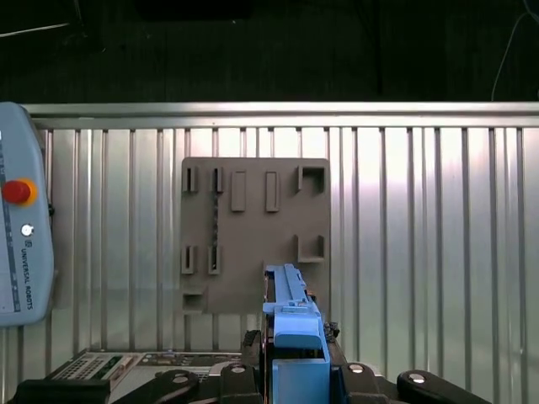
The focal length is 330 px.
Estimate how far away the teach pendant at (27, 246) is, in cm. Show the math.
Actual size ≈ 27.9 cm
Opposite edges: (27, 112), (27, 324)
Size in the image = 324 − 112 = 212 px
Depth = focal length × actual size / size in the image = 330 × 27.9 / 212 = 43.4 cm
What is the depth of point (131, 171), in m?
0.470
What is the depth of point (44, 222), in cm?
42.9
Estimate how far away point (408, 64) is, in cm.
129.6
